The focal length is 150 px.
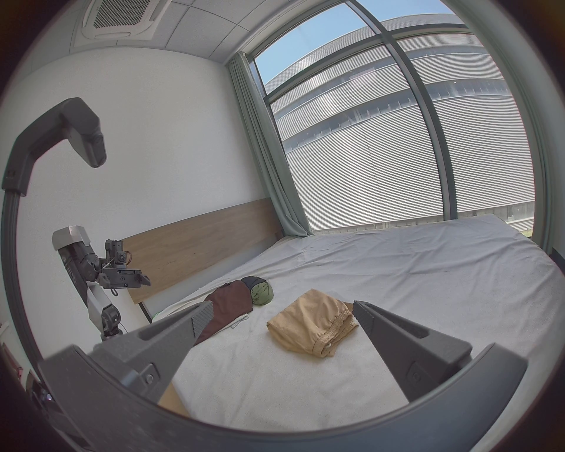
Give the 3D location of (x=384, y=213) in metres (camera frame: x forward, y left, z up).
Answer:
(1.176, -0.892, 0.117)

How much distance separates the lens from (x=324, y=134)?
4.141 ft

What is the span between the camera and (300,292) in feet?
2.15

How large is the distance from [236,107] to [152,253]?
1.80 meters

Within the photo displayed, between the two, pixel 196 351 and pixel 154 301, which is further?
pixel 154 301

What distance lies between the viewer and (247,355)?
0.39 meters

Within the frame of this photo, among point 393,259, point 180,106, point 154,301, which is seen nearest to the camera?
point 393,259

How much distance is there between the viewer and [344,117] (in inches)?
44.01

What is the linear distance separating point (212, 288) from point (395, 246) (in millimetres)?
1141

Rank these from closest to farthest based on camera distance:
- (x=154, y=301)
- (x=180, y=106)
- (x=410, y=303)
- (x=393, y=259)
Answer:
(x=410, y=303)
(x=393, y=259)
(x=154, y=301)
(x=180, y=106)

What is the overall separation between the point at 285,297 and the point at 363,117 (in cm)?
147.0

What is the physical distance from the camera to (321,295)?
52.2cm

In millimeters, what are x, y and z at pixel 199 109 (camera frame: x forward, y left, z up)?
(1162, 811, 1152)

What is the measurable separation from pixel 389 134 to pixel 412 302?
1.25 metres

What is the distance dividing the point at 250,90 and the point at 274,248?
1761 millimetres

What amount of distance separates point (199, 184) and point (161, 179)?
0.30m

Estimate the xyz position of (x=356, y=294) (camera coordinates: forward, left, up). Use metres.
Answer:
(0.524, -0.290, -0.260)

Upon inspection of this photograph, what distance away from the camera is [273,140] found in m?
1.42

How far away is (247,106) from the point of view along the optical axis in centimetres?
143.5

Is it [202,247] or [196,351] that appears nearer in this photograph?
[196,351]

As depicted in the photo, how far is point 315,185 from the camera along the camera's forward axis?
57.15 inches

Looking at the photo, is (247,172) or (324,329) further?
(247,172)

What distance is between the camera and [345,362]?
0.936 ft
